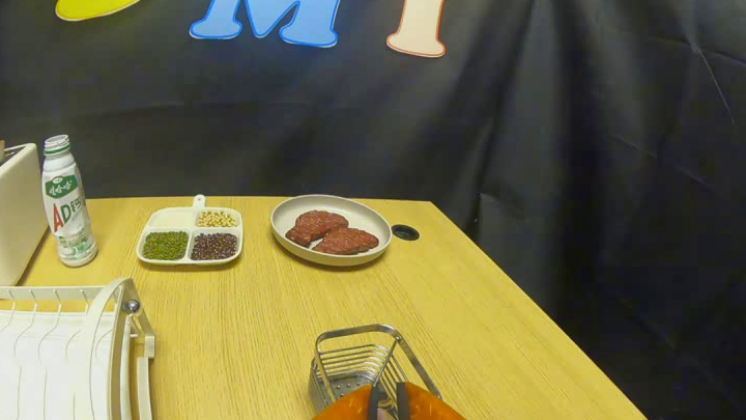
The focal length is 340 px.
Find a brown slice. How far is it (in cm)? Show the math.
Location: (348, 240)
Edge pixels: (321, 241), (378, 241)
Apparent span = 378 - 321 = 57 px
True span ≈ 8.7 cm
Depth = focal length · true span / apparent span = 340 · 8.7 / 57 = 51.9 cm
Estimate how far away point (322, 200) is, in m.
0.592
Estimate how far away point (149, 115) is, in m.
0.520
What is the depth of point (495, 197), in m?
1.008
